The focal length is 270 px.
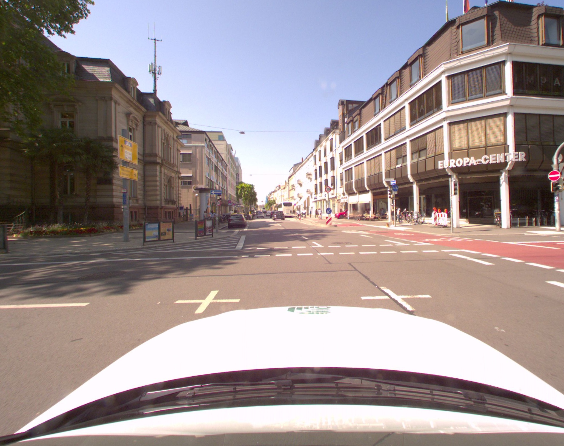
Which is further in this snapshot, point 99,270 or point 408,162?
point 408,162

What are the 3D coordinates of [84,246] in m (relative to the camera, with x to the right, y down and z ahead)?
(-9.23, 1.05, 13.60)

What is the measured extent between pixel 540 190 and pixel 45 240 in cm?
3724

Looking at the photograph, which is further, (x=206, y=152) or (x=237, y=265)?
(x=206, y=152)

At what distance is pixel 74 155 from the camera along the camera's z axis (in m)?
19.4

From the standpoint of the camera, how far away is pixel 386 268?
633 centimetres

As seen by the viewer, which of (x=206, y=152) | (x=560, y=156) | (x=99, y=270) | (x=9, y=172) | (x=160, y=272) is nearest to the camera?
(x=160, y=272)

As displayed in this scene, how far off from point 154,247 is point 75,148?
1271 cm

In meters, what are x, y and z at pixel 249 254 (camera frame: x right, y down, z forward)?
(-1.05, 1.03, 9.20)

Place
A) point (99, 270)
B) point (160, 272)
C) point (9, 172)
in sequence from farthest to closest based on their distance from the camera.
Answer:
point (9, 172) → point (99, 270) → point (160, 272)

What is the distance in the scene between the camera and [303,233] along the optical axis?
677 inches

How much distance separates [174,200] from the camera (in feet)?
113

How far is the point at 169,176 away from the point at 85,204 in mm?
11912

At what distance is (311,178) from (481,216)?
46.6m

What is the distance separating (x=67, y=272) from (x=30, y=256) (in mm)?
6085

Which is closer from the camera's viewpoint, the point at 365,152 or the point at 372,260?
the point at 372,260

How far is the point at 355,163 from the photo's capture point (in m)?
34.6

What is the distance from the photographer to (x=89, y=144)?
20906 mm

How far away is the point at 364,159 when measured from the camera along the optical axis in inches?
1226

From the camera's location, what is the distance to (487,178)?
18.7 meters

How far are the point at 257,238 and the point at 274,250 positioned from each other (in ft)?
17.1

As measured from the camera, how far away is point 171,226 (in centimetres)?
1446

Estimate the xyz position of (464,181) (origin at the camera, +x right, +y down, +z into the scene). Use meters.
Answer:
(14.65, -3.24, 19.85)
